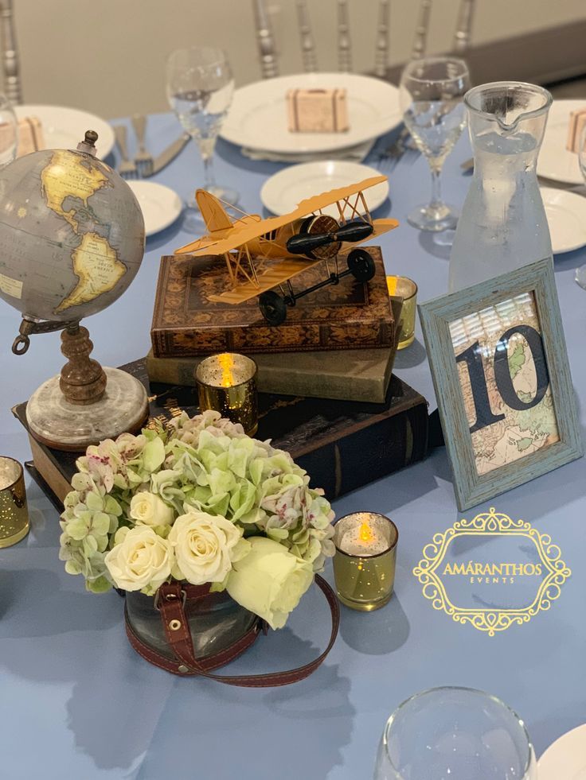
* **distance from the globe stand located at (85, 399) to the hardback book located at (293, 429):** 0.2 m
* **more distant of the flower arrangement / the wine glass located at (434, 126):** The wine glass
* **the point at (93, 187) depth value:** 1.4 m
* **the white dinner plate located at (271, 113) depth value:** 2.2 m
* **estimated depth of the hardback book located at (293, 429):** 1.5 m
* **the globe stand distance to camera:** 1.5 m
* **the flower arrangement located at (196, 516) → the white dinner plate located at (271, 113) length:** 1.1 m
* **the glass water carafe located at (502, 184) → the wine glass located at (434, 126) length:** 0.4 m
